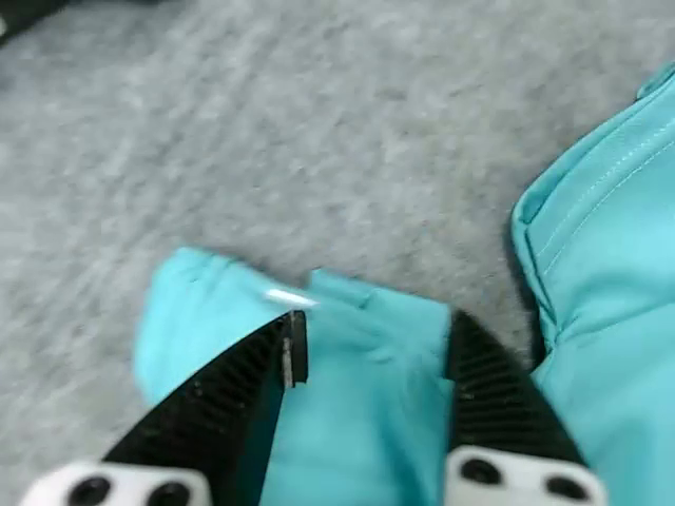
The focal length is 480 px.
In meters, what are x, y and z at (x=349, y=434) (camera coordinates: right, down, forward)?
(0.007, 0.056, 0.142)

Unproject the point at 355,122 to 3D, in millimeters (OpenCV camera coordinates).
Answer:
(10, -42, 161)

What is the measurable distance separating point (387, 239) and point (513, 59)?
76 millimetres

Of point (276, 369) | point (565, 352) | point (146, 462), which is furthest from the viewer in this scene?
point (565, 352)

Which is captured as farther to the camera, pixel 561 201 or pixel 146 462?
pixel 561 201

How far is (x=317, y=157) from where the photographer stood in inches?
6.31

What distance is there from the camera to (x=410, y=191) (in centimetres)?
16.5

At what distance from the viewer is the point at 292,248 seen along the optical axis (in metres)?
0.161

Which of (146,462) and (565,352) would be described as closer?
(146,462)

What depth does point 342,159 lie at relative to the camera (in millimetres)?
161

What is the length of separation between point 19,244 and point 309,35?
0.114m

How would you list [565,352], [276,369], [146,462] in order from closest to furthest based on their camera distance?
[146,462]
[276,369]
[565,352]

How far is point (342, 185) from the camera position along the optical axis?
0.162 m

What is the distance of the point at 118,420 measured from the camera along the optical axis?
0.515ft

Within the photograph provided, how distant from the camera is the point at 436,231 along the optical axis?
16.7cm

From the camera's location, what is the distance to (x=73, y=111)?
0.150m

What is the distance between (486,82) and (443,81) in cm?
1.5

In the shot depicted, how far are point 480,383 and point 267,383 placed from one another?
45mm

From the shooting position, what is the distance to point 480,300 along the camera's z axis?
0.560 feet

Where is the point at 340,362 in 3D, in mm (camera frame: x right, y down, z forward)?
(5, 35, 145)

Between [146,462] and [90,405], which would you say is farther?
[90,405]

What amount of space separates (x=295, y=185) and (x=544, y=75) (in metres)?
0.095

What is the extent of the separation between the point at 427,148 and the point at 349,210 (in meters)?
0.034
